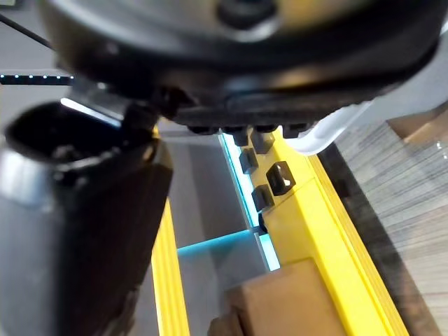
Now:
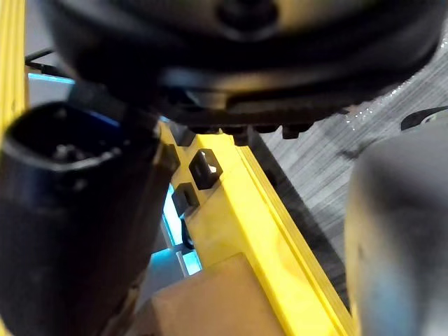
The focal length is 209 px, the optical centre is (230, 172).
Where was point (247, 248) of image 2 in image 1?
[316, 254]
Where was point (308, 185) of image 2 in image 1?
[385, 203]
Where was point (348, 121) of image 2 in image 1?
[439, 147]
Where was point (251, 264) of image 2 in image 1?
[318, 270]
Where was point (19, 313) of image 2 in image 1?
on the gripper
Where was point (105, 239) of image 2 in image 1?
on the gripper
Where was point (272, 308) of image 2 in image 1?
[335, 311]
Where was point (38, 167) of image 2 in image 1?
on the gripper
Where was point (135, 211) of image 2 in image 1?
on the gripper
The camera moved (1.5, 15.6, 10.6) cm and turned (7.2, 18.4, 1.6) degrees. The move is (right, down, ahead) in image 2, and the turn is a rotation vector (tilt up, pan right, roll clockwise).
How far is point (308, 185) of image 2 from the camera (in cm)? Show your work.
Same point in image 1: (385, 203)
Lens distortion: small
Without the rotation = (385, 203) rotated by (-7.2, -18.4, -1.6) degrees = (302, 221)
Disparity in y = 221 − 185 = 36 px
Pixels from centre = 221 − 172 = 49 px
Depth = (focal length × move down − pixels from centre × move ahead) ÷ disparity = (209 × 15.6 − 49 × 10.6) ÷ 36 = (3260.4 − 519.4) ÷ 36 = 2741 ÷ 36 = 76.1 cm
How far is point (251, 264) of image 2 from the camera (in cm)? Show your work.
Same point in image 1: (318, 270)
Lens distortion: small
Without the rotation = (318, 270) rotated by (-7.2, -18.4, -1.6) degrees = (252, 293)
Disparity in y = 293 − 264 = 29 px
Pixels from centre = 293 − 172 = 121 px
Depth = (focal length × move down − pixels from centre × move ahead) ÷ disparity = (209 × 15.6 − 121 × 10.6) ÷ 29 = (3260.4 − 1282.6) ÷ 29 = 1977.8 ÷ 29 = 68.2 cm
